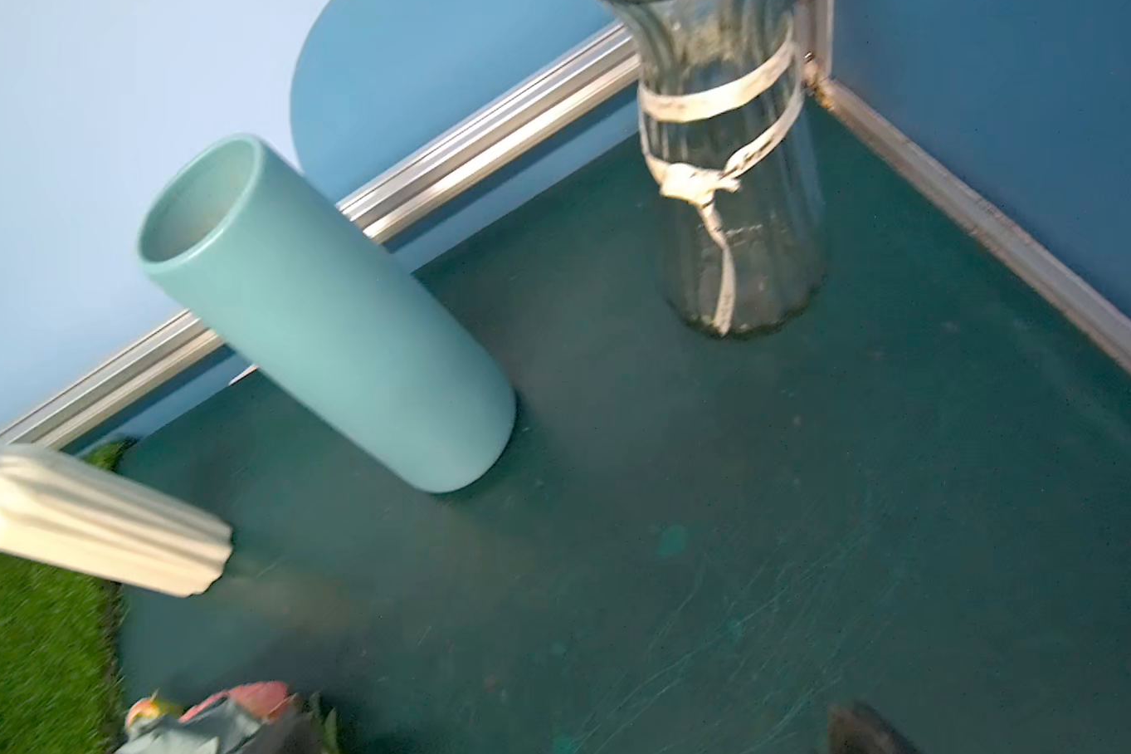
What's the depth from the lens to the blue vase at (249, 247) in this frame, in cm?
That's 23.1 centimetres.
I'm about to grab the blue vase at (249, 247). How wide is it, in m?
It measures about 0.084 metres.
